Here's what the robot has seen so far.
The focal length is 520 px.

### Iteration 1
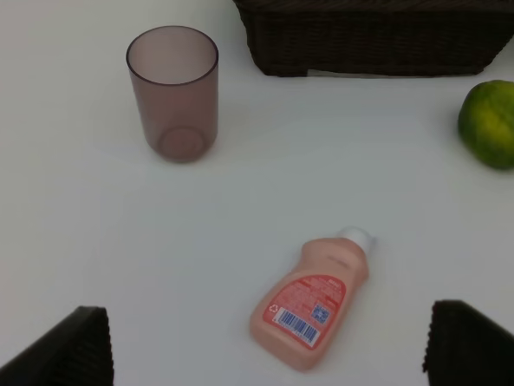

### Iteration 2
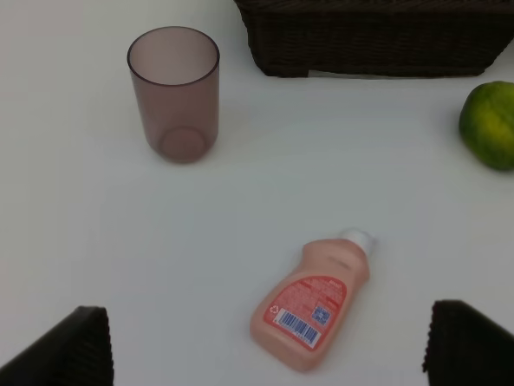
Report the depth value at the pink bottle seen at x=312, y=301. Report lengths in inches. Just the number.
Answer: 14.2
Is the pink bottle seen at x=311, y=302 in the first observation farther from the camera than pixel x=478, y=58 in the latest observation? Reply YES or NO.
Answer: NO.
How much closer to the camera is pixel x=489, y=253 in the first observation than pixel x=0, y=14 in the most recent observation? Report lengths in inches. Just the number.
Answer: 5.2
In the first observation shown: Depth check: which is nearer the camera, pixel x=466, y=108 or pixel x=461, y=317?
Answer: pixel x=461, y=317
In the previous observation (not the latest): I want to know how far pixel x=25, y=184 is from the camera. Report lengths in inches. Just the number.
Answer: 17.4
